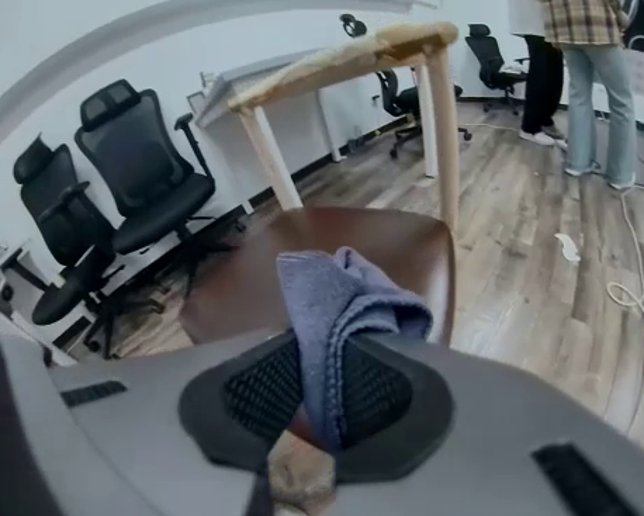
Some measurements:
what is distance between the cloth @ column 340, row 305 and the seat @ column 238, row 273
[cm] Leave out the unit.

31.0

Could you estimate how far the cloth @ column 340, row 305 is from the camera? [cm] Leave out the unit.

9.5

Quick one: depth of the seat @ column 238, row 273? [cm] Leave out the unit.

36.4

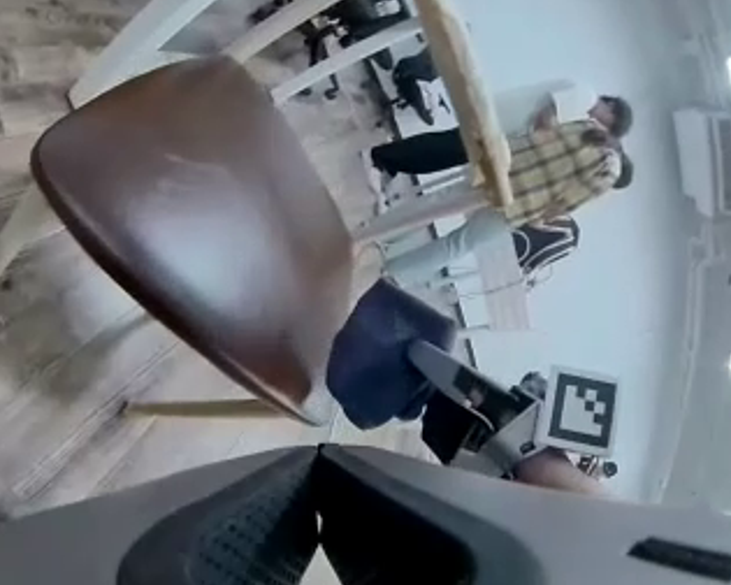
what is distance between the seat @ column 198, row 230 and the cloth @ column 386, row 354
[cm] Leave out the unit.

20.8

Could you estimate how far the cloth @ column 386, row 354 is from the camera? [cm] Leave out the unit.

34.2

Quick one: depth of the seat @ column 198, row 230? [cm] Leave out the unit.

26.8

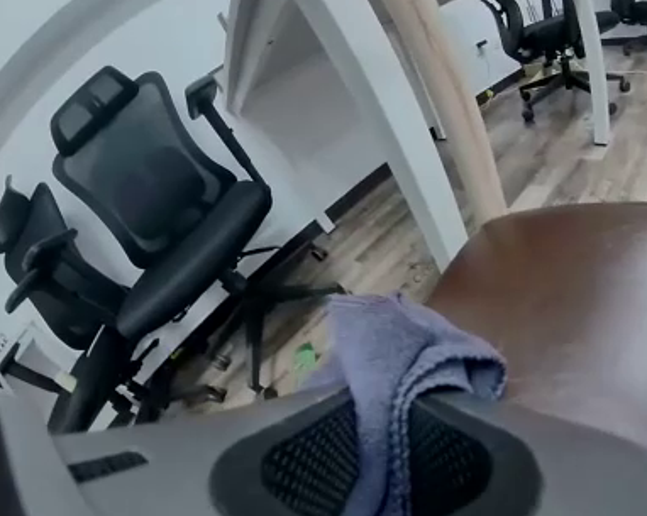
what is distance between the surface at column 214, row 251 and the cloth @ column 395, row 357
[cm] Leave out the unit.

56.8

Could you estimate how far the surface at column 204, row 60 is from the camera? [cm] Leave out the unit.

89.3

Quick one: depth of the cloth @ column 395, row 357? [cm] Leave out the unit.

8.8

